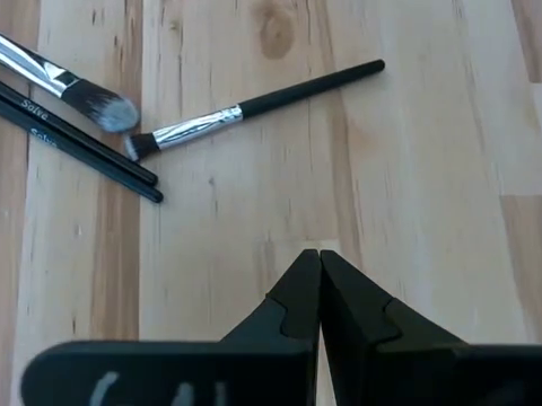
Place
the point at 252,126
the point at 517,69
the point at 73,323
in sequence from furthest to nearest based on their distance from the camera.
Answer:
the point at 517,69
the point at 252,126
the point at 73,323

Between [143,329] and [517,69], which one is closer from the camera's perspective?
[143,329]

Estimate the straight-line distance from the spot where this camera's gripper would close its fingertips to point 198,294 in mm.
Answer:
68

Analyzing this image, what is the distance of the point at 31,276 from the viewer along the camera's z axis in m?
0.15

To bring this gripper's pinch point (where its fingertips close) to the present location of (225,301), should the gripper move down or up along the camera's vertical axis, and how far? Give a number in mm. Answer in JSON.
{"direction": "down", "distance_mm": 22}

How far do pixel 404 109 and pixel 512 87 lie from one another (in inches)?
2.99

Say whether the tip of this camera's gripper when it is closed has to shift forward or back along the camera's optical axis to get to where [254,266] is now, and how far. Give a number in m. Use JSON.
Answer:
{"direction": "forward", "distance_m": 0.052}

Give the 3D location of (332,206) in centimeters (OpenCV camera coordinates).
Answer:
(2.9, 0.2, 17.3)

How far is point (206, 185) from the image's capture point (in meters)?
0.17

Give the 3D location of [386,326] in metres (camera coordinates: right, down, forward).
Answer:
(0.020, 0.021, 0.062)

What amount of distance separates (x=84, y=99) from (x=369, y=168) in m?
0.13

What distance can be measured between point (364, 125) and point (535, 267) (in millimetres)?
118

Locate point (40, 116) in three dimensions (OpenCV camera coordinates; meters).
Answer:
(-0.095, -0.035, 0.154)

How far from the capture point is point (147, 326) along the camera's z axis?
0.488 ft

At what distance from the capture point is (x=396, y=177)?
182 millimetres

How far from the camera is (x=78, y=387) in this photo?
36 mm

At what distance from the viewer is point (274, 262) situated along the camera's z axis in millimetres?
163

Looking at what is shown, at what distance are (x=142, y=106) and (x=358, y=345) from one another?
14.5 centimetres

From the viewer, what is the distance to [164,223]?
15.9 cm

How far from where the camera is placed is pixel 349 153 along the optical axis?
0.18 metres

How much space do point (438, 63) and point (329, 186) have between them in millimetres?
103

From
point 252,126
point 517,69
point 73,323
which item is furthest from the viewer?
point 517,69

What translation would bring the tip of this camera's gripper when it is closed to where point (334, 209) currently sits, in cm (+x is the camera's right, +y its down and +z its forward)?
(1.4, -1.7, 6.4)

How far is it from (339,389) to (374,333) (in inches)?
1.10

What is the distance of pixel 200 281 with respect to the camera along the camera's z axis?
15.6 centimetres

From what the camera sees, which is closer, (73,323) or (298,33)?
(73,323)
